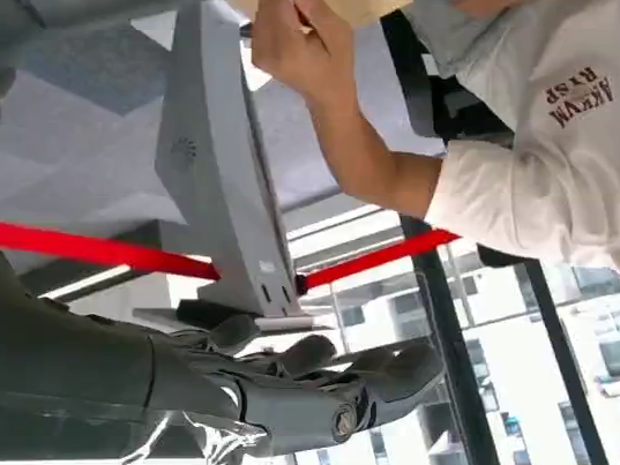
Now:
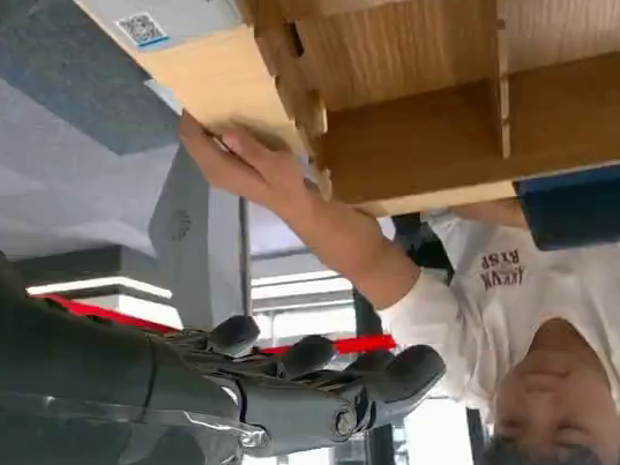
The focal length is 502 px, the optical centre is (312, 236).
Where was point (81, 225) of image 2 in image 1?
[110, 206]
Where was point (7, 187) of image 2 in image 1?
[25, 177]
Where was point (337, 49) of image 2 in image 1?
out of view
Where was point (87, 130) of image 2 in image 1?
[79, 93]
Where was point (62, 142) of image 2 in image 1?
[60, 113]
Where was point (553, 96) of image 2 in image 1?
out of view
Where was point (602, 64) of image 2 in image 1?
out of view
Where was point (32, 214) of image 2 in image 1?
[60, 202]
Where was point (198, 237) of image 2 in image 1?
[205, 162]
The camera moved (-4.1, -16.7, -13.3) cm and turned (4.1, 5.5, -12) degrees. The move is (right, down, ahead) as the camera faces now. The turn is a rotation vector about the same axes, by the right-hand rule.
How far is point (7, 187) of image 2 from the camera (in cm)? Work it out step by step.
In image 1: (25, 177)
Lens distortion: small
Without the rotation = (25, 177) rotated by (-4.1, -5.5, 12) degrees = (-23, 144)
Parallax in y = 144 - 187 = -43 px
Pixels from centre = 144 - 236 = -92 px
Depth = (focal length * move down - pixels from centre * move ahead) / parallax = (502 * (-16.7) - (-92) * (-13.3)) / (-43) = (-8383.4 - 1223.6) / (-43) = -9607 / (-43) = 223.4 cm
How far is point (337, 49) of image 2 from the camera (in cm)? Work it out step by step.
In image 1: out of view, so can't triangulate
Estimated depth ~ 26.9 cm
